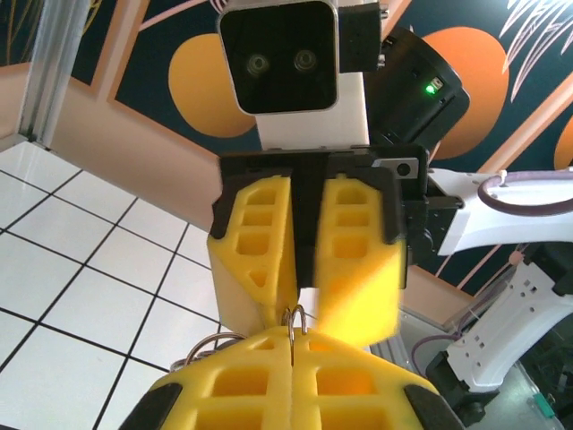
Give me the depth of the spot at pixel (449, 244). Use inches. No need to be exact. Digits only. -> 11
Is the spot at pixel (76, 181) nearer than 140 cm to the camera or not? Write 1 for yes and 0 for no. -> 1
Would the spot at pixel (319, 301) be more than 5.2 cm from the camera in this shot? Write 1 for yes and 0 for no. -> 1
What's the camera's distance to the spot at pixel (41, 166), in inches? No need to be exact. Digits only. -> 22
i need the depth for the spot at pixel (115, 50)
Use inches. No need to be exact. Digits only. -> 23
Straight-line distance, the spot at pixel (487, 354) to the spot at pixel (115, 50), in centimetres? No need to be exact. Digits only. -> 72
